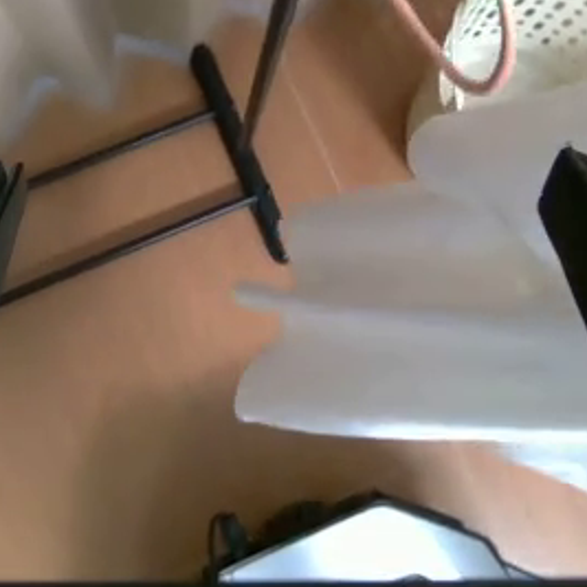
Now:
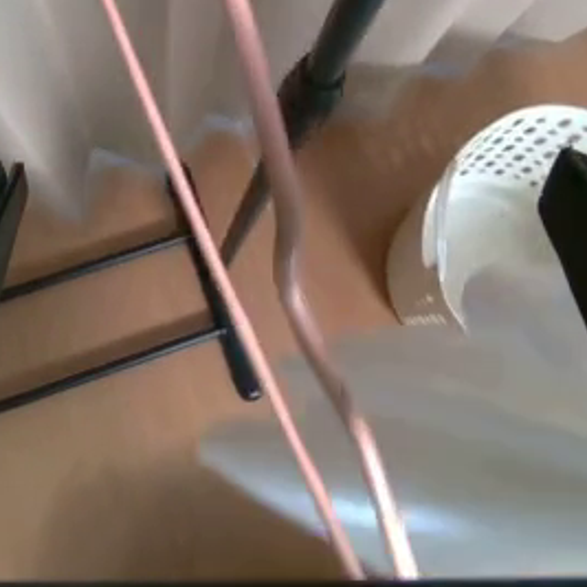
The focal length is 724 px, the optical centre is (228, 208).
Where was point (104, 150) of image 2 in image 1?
[128, 35]
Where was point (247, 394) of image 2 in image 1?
[280, 257]
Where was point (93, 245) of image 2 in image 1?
[124, 128]
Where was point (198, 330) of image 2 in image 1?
[230, 200]
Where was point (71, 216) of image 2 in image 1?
[101, 100]
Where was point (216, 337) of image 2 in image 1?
[247, 205]
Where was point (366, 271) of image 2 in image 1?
[385, 137]
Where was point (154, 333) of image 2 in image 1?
[188, 206]
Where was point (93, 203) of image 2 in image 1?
[120, 89]
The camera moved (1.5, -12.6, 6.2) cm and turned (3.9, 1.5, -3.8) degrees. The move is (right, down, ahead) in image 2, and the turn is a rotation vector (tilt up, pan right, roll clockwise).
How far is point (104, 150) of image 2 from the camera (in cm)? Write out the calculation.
Same point in image 1: (128, 35)
Lens distortion: small
With the camera's turn undone = (128, 35) rotated by (-3.9, -1.5, 3.8) degrees = (120, 79)
Disparity in y = 79 - 150 = -71 px
Pixels from centre = 79 - 208 = -129 px
Depth = (focal length * move down - pixels from centre * move ahead) / disparity = (724 * (-12.6) - (-129) * 6.2) / (-71) = (-9122.4 - (-799.8)) / (-71) = -8322.6 / (-71) = 117.2 cm
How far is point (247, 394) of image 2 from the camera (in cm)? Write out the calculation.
Same point in image 1: (280, 257)
Lens distortion: small
With the camera's turn undone = (280, 257) rotated by (-3.9, -1.5, 3.8) degrees = (256, 309)
Disparity in y = 309 - 394 = -85 px
Pixels from centre = 309 - 208 = 101 px
Depth = (focal length * move down - pixels from centre * move ahead) / disparity = (724 * (-12.6) - 101 * 6.2) / (-85) = (-9122.4 - 626.2) / (-85) = -9748.6 / (-85) = 114.7 cm
